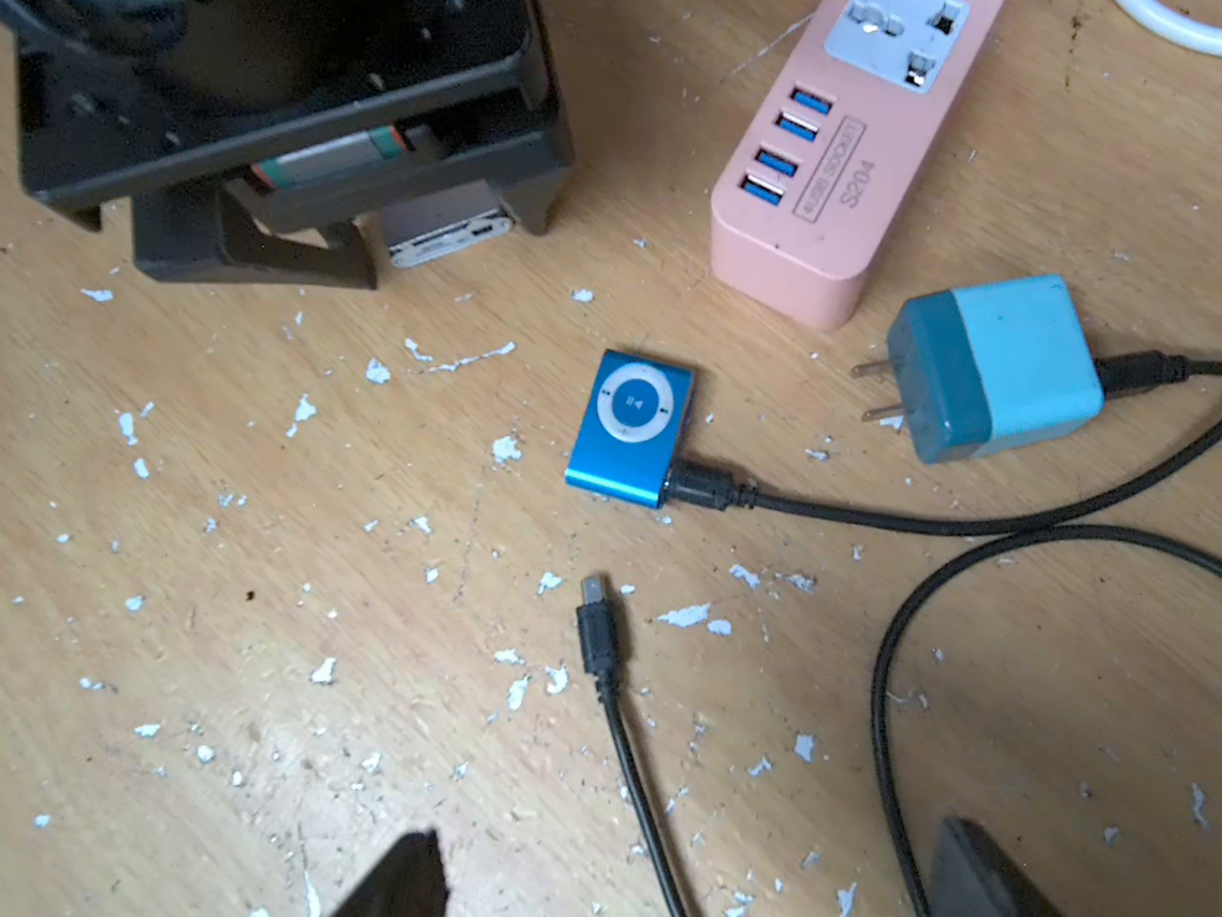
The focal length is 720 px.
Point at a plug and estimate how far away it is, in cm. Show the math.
Position in the image: (995, 374)
Edge pixels: (957, 288), (993, 451)
Size in the image = sqrt((993 - 957)**2 + (451 - 288)**2) = 167 px
Real size ~ 4.2 cm
Distance from the camera = focal length * real size / size in the image = 720 * 4.2 / 167 = 18.1 cm
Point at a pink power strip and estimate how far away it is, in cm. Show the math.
Position in the image: (817, 177)
Edge pixels: (805, 30), (953, 102)
Size in the image = sqrt((953 - 805)**2 + (102 - 30)**2) = 165 px
Real size ~ 4.8 cm
Distance from the camera = focal length * real size / size in the image = 720 * 4.8 / 165 = 20.9 cm
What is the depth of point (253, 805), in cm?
20.3
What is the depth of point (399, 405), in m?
0.230
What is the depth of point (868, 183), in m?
0.203
